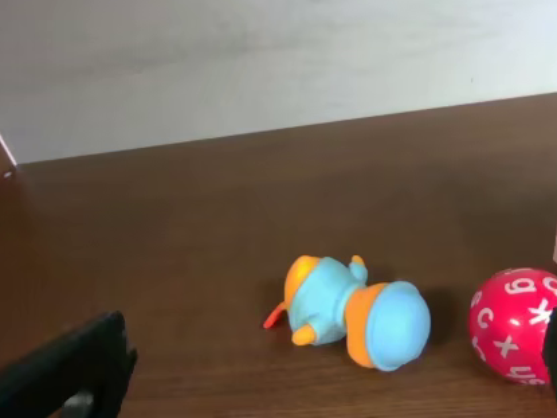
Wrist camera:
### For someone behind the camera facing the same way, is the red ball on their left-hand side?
no

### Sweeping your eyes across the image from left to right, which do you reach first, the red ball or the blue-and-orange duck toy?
the blue-and-orange duck toy

